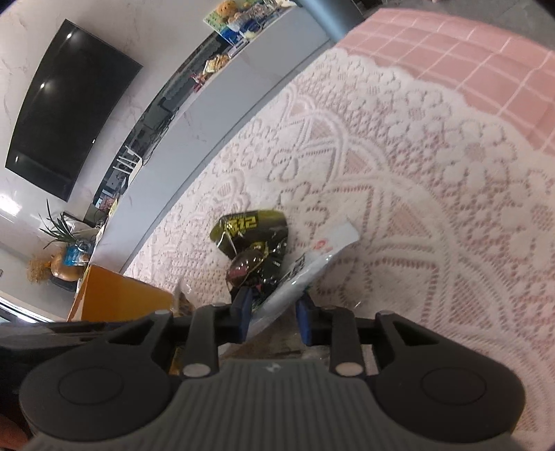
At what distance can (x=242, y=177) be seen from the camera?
315 mm

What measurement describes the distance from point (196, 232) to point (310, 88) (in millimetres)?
246

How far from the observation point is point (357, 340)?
7.2cm

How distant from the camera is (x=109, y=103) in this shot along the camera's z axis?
4.139 feet

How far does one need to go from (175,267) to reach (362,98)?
318 millimetres

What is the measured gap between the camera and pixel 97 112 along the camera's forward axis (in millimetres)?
1263

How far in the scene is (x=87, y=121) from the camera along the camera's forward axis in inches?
50.14

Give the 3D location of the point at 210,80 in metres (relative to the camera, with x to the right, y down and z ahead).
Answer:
(-0.361, -0.870, 1.271)

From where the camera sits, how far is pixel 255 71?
1282mm

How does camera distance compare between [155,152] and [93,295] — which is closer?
[93,295]

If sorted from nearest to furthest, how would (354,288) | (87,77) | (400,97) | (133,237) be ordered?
(354,288) < (400,97) < (87,77) < (133,237)

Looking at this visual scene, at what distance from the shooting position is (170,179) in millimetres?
1612

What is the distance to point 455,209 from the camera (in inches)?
5.18

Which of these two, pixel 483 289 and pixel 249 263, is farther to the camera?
pixel 249 263

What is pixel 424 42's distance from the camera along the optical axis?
196 millimetres

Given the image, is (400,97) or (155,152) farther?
(155,152)

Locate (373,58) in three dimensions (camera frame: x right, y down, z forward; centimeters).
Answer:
(11.9, -20.9, 24.3)

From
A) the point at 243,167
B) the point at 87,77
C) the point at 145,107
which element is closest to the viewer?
the point at 243,167

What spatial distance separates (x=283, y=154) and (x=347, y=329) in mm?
232

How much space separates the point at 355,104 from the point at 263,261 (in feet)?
0.600

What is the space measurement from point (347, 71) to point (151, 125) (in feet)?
5.666

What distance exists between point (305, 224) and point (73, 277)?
100.57 inches

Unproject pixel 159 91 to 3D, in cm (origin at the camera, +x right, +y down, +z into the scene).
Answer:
(-75.6, -93.7, 141.8)
